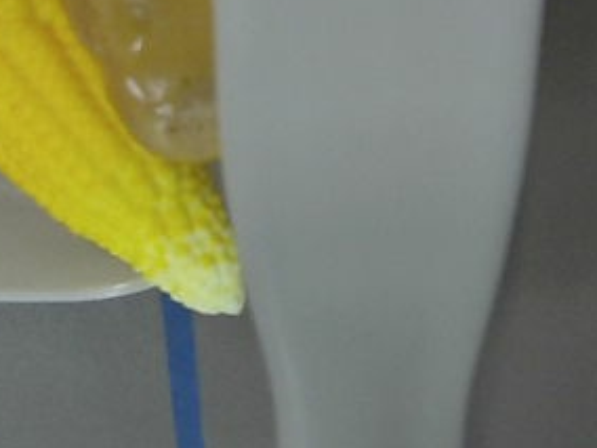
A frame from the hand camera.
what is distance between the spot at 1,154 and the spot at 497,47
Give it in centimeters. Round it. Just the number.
13

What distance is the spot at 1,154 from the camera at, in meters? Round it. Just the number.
0.20

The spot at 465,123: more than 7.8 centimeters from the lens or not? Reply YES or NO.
YES

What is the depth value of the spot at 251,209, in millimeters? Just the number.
106

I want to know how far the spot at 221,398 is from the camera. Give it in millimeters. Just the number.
267

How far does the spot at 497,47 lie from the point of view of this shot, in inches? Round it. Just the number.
4

